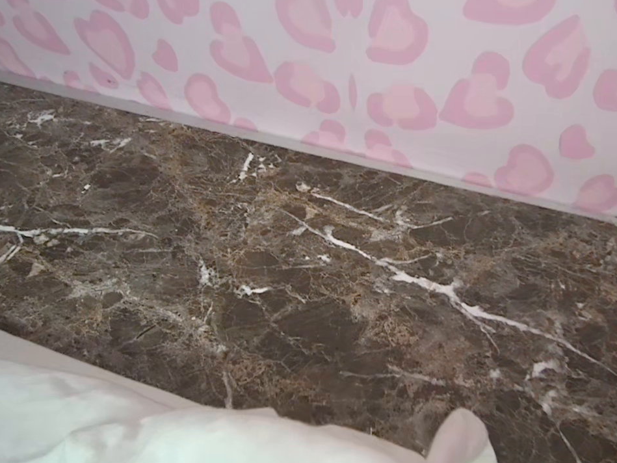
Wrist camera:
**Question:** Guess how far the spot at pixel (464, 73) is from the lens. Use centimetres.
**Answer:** Roughly 39.8cm.

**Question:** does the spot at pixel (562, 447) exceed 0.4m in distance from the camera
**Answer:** No.

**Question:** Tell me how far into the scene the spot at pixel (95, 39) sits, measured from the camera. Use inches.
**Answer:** Roughly 23.1in.

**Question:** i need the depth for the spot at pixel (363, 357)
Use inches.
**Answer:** Roughly 13.5in.

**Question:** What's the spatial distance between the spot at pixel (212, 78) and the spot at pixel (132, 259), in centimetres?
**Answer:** Roughly 22.1cm.

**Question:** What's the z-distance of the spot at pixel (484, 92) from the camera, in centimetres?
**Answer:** Roughly 39.9cm.

